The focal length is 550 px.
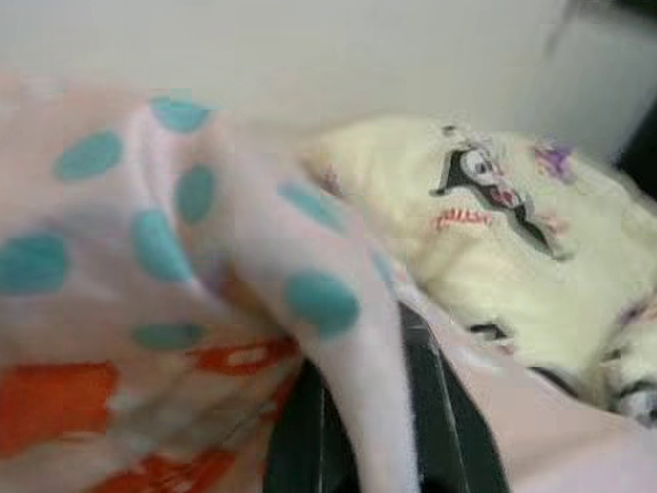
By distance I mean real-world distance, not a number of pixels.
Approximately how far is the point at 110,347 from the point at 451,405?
0.058 m

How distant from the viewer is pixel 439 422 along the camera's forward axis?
0.233 feet

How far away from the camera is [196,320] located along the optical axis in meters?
0.090

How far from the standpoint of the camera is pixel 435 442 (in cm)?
6.9

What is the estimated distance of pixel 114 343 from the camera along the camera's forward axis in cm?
9.5

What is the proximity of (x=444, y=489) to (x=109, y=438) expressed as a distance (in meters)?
0.068

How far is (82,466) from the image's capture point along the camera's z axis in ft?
0.353

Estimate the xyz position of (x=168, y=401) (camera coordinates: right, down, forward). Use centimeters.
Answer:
(-2.9, 2.8, 10.1)

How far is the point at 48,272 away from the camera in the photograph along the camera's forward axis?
0.086m

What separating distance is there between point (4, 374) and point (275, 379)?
0.048 meters

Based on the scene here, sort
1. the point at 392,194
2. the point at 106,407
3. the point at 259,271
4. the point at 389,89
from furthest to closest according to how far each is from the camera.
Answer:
the point at 389,89 → the point at 392,194 → the point at 106,407 → the point at 259,271

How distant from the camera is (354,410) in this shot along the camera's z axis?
0.070 m

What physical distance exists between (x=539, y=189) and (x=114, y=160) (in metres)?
0.882

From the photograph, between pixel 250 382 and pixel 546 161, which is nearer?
pixel 250 382

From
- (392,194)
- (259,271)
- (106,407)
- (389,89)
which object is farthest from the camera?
(389,89)

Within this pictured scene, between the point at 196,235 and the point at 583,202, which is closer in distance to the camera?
the point at 196,235

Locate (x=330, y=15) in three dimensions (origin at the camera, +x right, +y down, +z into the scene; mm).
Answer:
(3, -331, 769)

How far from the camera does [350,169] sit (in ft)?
2.354

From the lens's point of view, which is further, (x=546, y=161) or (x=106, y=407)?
(x=546, y=161)

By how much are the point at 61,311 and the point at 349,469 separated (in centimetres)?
5.3

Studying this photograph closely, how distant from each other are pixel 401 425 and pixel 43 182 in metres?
0.067

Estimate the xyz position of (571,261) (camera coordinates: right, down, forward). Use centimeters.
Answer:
(32.8, 2.0, 74.4)

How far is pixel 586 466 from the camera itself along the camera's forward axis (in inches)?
4.40
